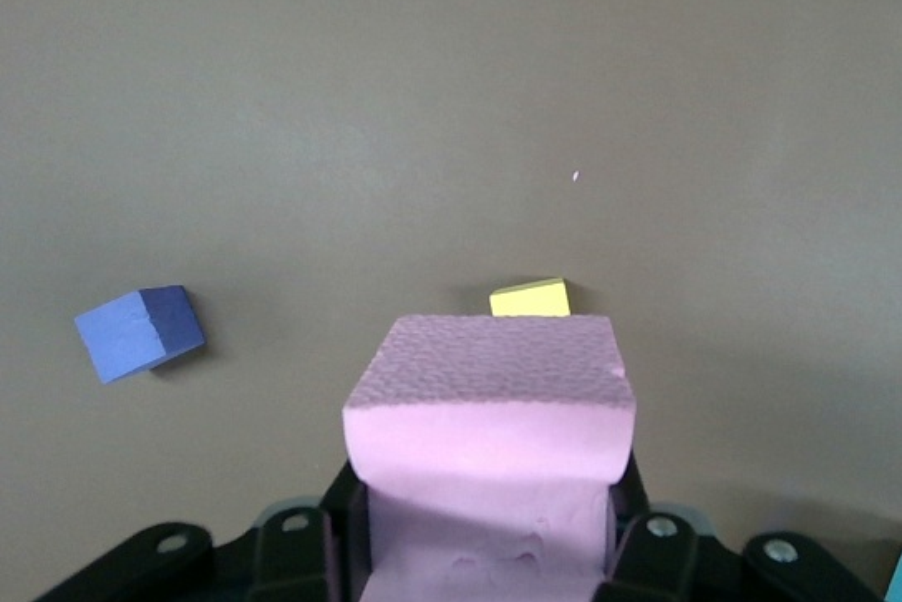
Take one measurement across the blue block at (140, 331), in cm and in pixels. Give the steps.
Physical size ≈ 6.2 cm
Edge pixels: (125, 296), (156, 366)
Size in pixels = √((156 − 125)² + (366 − 296)²) = 77 px
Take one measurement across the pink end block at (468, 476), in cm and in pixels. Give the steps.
Physical size ≈ 5.4 cm
Edge pixels: (360, 476), (619, 476)
Size in pixels = 619 − 360 = 259 px
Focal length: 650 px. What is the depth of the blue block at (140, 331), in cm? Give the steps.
Distance = focal length × physical size / size in pixels = 650 × 6.2 / 77 = 52.3 cm
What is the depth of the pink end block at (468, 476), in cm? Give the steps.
Distance = focal length × physical size / size in pixels = 650 × 5.4 / 259 = 13.6 cm
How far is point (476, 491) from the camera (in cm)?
13.3
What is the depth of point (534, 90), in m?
0.570
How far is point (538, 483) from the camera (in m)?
0.133
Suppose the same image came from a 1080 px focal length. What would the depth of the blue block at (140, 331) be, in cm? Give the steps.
Distance = focal length × physical size / size in pixels = 1080 × 6.2 / 77 = 87.0 cm
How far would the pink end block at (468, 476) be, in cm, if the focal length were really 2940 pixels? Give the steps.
Distance = focal length × physical size / size in pixels = 2940 × 5.4 / 259 = 61.3 cm
